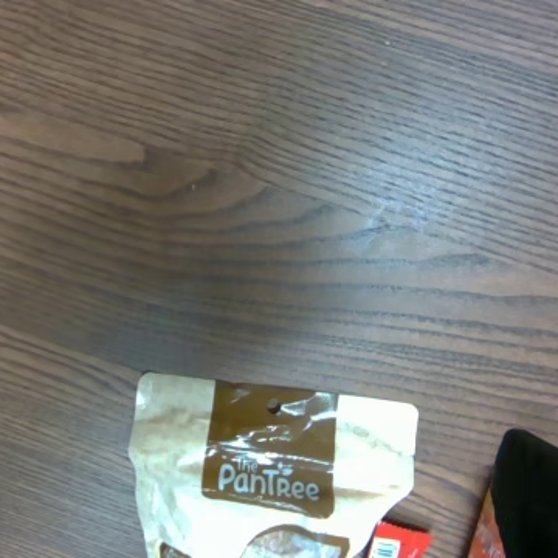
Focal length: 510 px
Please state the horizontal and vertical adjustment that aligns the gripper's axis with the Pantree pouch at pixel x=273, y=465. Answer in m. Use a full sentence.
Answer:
The in-plane displacement from the gripper axis to the Pantree pouch at pixel x=273, y=465 amounts to 0.030 m to the right and 0.137 m down.
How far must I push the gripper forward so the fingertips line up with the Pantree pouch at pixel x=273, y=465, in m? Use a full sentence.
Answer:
Projected onto the approach axis, the distance from the fingertips to the Pantree pouch at pixel x=273, y=465 comes to 0.129 m.
